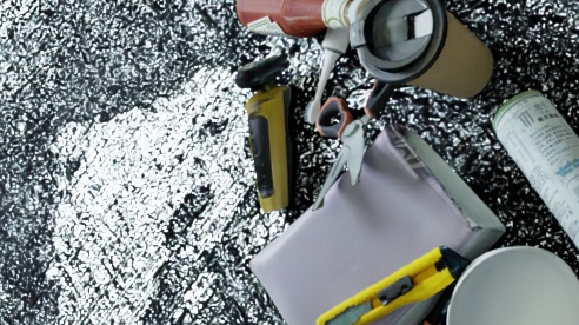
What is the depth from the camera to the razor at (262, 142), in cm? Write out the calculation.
Edges: (259, 59), (285, 209)
Actual span parallel to the image plane ~ 15.8 cm
Span in pixels = sqrt((285 - 259)**2 + (209 - 59)**2) = 152 px
Focal length ~ 1080 px
Distance = focal length * actual span / span in pixels = 1080 * 15.8 / 152 = 112.3 cm
